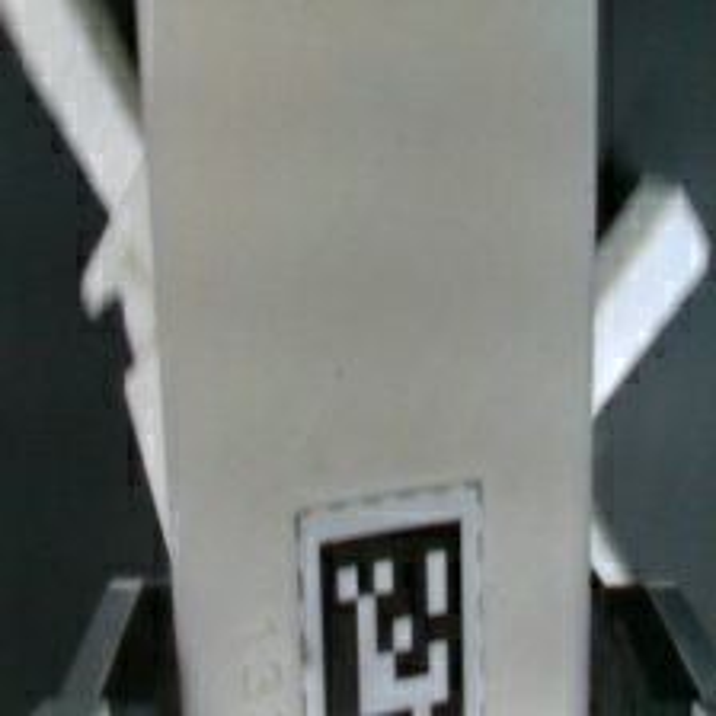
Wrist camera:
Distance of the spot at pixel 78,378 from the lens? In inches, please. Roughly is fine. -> About 10 inches.
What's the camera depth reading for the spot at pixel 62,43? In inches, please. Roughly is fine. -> The spot at pixel 62,43 sits about 8 inches away.
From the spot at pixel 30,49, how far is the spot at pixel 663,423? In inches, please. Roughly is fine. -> Straight line: 12 inches.
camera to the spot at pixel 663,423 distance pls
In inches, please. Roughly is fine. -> Somewhere near 10 inches.
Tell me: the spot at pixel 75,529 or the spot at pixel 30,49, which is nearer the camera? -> The spot at pixel 30,49 is closer.
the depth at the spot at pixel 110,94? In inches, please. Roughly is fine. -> I'd estimate 9 inches.
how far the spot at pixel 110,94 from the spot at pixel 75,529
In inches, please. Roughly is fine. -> approx 5 inches
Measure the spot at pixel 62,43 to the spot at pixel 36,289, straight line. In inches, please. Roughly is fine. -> It comes to 3 inches.
